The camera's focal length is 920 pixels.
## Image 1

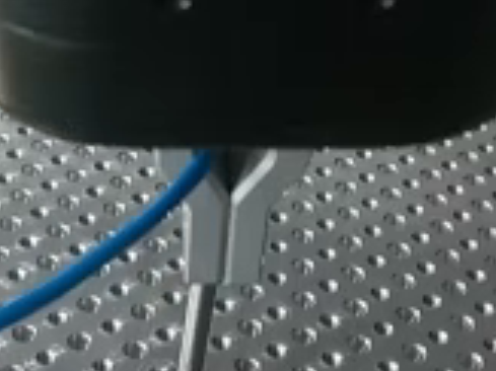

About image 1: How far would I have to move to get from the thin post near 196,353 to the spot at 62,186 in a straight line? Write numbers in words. Thirteen centimetres
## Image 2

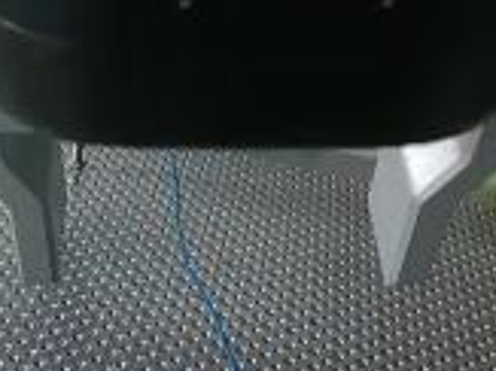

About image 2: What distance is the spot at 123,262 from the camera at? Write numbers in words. Eighty-two centimetres
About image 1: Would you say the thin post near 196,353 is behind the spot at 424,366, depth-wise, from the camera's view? No
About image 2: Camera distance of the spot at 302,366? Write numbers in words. Seventy-five centimetres
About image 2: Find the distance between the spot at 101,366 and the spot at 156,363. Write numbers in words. Four centimetres
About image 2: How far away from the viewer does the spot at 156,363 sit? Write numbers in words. Seventy-one centimetres
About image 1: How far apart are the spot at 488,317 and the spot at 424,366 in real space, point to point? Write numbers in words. Four centimetres
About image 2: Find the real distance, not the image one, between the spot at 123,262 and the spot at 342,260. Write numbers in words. Twenty-two centimetres
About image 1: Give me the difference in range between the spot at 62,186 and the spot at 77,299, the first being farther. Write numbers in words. Five centimetres
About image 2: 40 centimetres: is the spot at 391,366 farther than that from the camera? Yes
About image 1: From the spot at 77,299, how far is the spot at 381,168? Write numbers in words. Seventeen centimetres
